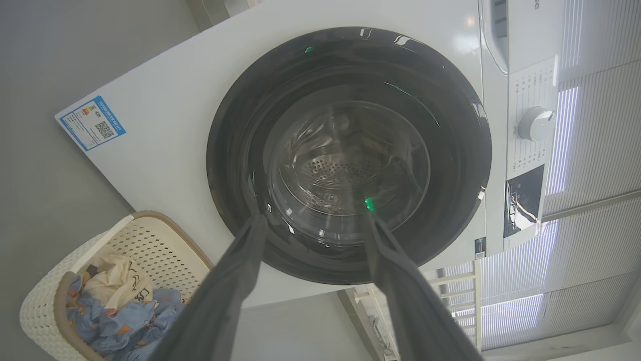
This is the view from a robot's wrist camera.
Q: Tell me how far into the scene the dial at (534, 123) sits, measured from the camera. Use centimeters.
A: 37.7 cm
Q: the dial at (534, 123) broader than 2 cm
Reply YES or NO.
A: YES
